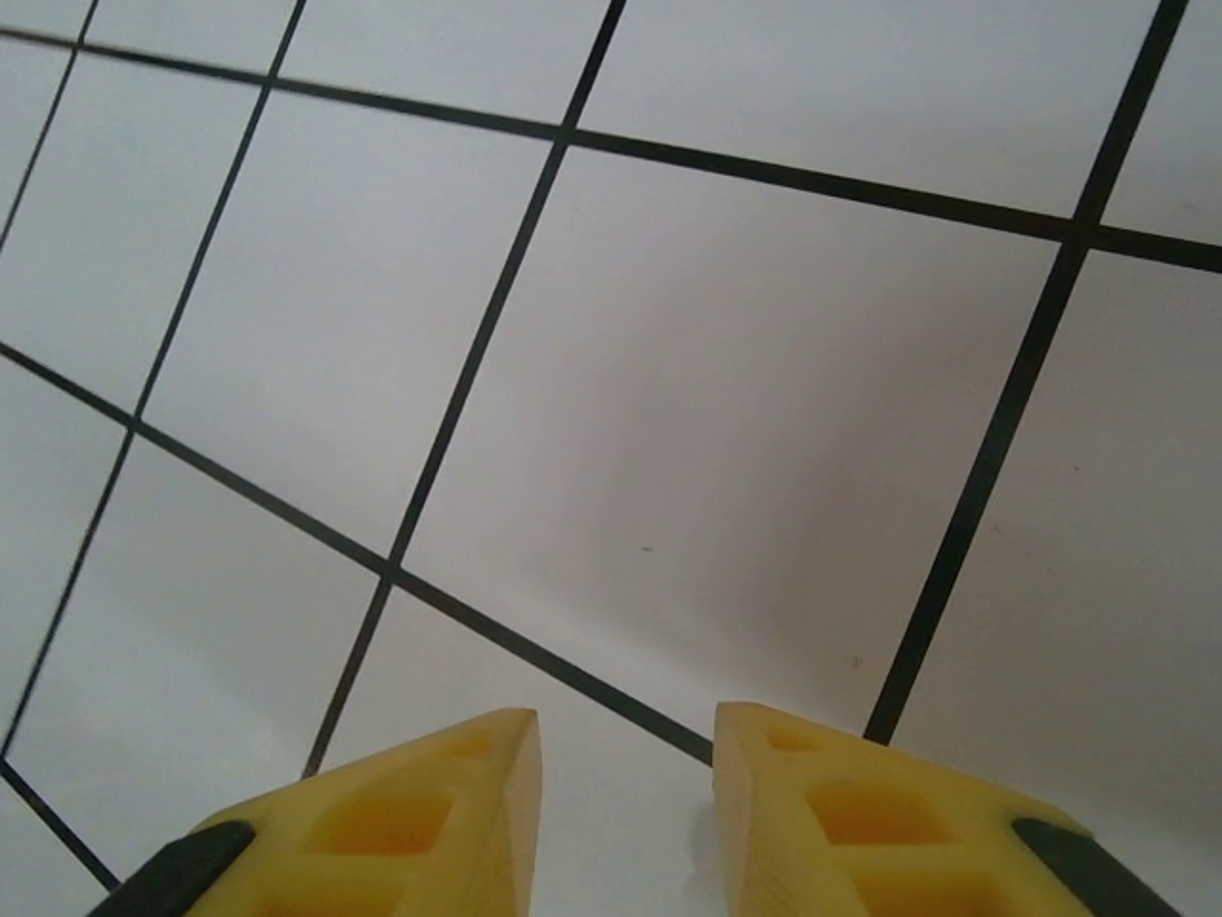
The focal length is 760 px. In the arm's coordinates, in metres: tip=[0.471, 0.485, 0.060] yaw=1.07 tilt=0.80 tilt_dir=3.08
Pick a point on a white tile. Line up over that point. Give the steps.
White tile: pixel (354, 262)
Spot straight below the gripper: (719, 718)
Error right in the picture ≈ -0.083 m
Error up in the picture ≈ 0.103 m
Picture right, in the arm's axes = (cos(yaw), sin(yaw)) = (cos(1.07), sin(1.07)) = (0.480, 0.877)
Picture up, in the arm's axes = (-sin(yaw), cos(yaw)) = (-0.877, 0.480)
Move = error right * picture right + error up * picture up = -0.083 * (0.480, 0.877) + 0.103 * (-0.877, 0.480) = (-0.130, -0.023) m
New position = tip + move = (0.471, 0.485) + (-0.130, -0.023) = (0.341, 0.462) m
Distance to move = sqrt((-0.130)^2 + (-0.023)^2) = 0.132 m
Lined up before moving (within 0.02 m)? 0.132 >= 0.02, so no
